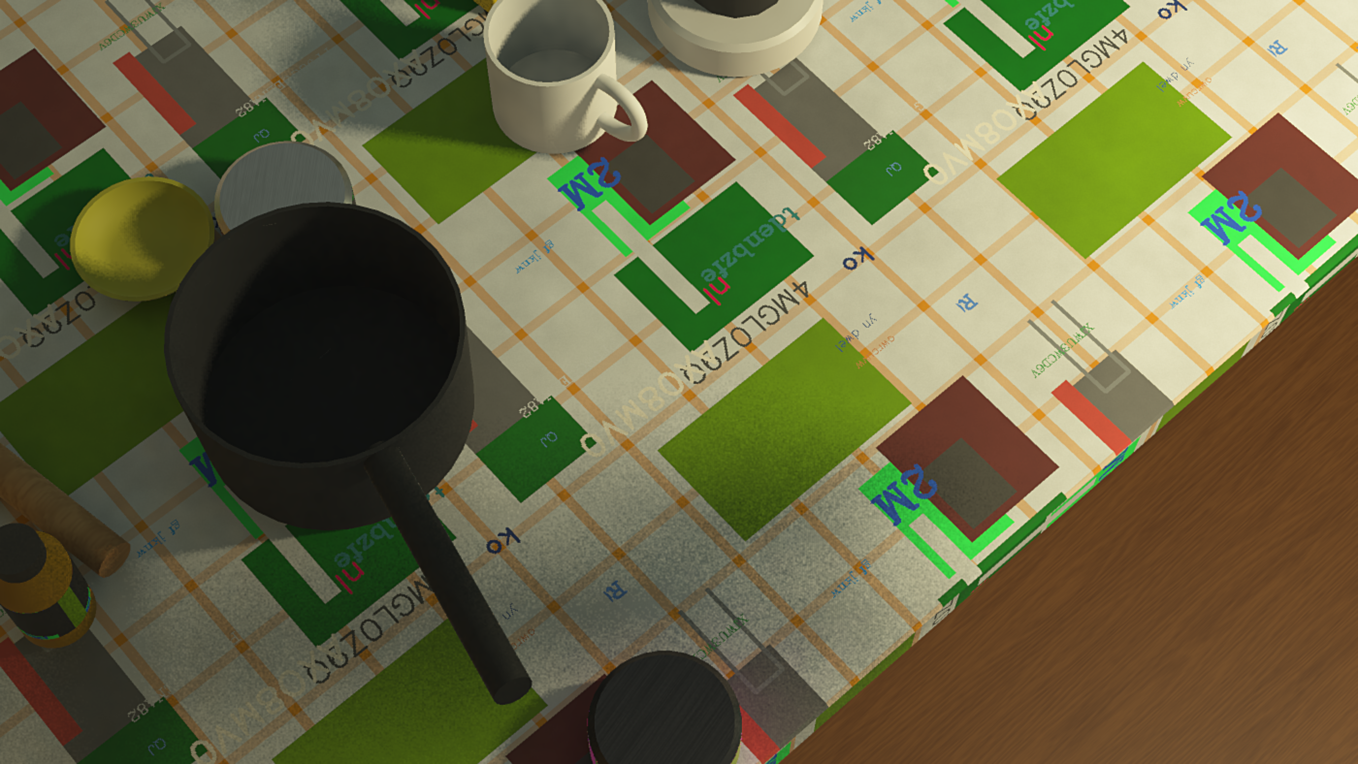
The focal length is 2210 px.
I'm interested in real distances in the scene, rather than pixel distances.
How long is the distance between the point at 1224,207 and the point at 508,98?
0.456 metres

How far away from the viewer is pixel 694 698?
121.5 cm

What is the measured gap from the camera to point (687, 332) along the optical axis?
135.5 cm

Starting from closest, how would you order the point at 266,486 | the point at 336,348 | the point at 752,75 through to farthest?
1. the point at 266,486
2. the point at 336,348
3. the point at 752,75

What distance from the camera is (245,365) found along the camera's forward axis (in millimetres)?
1340

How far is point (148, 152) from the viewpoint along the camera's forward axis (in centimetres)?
141.2

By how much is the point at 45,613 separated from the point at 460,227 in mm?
353

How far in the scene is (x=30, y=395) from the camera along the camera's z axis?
4.381 feet

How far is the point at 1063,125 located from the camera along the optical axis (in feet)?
4.667

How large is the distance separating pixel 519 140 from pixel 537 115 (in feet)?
0.130

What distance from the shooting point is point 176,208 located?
4.543 ft

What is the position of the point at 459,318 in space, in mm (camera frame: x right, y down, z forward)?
(-127, -37, 1275)

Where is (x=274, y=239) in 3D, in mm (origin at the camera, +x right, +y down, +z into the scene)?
(-239, -84, 1303)

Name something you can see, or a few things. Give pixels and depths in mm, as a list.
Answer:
- bowl [141, 238]: 1380 mm
- bottle [43, 588]: 1202 mm

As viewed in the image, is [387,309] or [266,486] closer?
[266,486]

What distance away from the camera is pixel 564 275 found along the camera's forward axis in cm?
137.3

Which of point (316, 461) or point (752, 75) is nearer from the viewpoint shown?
point (316, 461)

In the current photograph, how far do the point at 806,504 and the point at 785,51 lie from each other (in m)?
0.310
